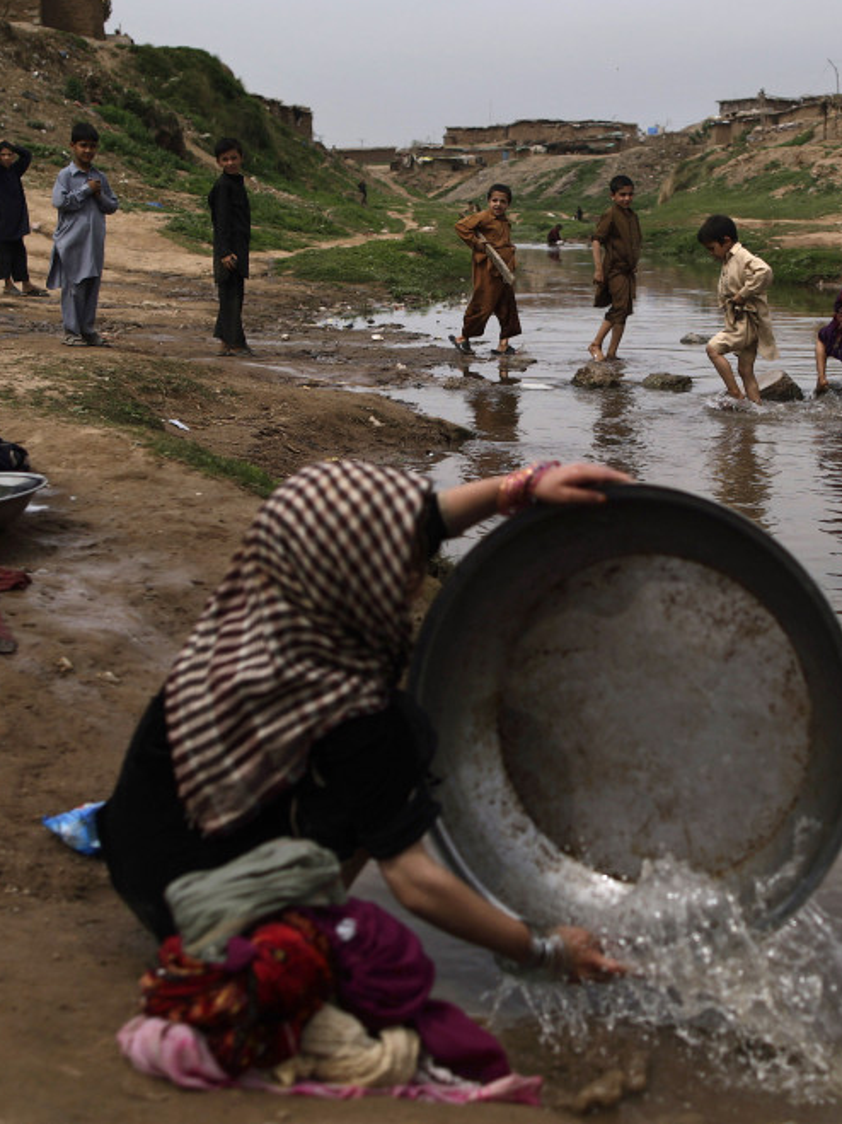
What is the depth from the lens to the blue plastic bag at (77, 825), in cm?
304.5
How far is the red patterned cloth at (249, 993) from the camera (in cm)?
218.2
